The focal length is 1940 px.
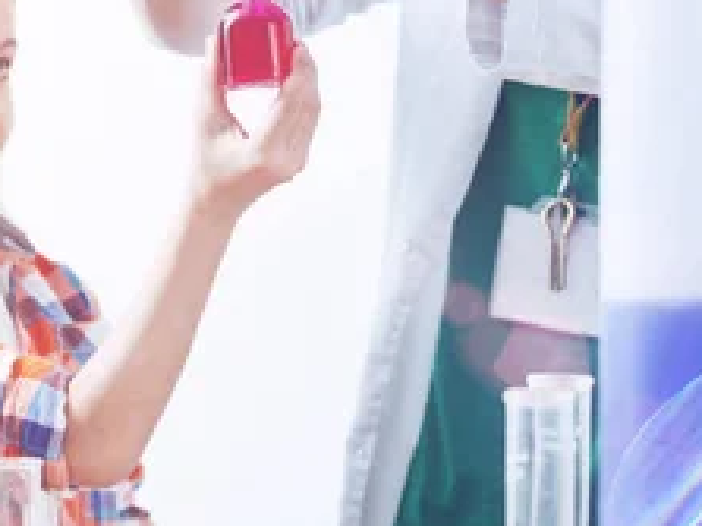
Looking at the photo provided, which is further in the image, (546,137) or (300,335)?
(300,335)

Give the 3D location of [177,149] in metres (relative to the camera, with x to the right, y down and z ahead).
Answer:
(-0.18, -0.12, 2.07)

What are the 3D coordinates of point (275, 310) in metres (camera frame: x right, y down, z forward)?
(-0.08, 0.05, 2.01)

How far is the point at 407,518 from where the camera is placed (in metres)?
1.59

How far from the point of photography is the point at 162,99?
81.5 inches

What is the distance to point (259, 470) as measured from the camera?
201 centimetres

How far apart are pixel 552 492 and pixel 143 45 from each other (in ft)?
4.43

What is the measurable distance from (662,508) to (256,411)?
1363mm

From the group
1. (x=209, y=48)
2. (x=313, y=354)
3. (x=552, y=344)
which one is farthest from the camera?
(x=313, y=354)

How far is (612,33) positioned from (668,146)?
0.05 metres

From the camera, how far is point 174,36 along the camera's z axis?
1.55m

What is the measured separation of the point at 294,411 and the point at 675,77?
1360 millimetres

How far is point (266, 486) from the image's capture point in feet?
6.59

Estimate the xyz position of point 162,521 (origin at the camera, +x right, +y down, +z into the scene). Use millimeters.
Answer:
(-198, 269, 2045)

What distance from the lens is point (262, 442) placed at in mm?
2014

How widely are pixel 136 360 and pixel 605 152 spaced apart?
2.02 ft

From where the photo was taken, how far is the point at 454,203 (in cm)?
153

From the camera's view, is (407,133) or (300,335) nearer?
(407,133)

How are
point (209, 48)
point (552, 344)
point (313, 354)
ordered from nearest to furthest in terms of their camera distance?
1. point (209, 48)
2. point (552, 344)
3. point (313, 354)

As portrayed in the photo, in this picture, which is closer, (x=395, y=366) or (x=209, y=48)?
(x=209, y=48)

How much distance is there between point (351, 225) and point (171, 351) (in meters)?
0.74

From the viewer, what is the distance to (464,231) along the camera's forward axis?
1571 millimetres

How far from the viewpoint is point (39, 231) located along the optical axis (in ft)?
6.94
